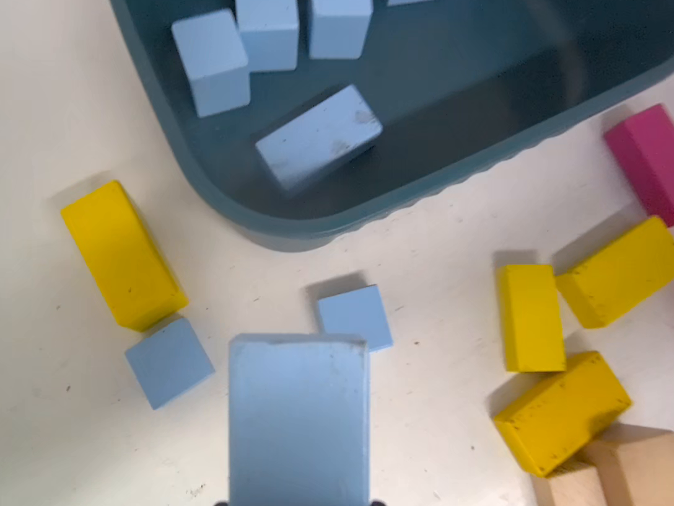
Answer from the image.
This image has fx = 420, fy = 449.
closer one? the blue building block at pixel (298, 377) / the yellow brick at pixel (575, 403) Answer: blue building block
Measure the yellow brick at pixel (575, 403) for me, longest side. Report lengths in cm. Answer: 6.1
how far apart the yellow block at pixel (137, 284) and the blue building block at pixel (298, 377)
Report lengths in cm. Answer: 12.1
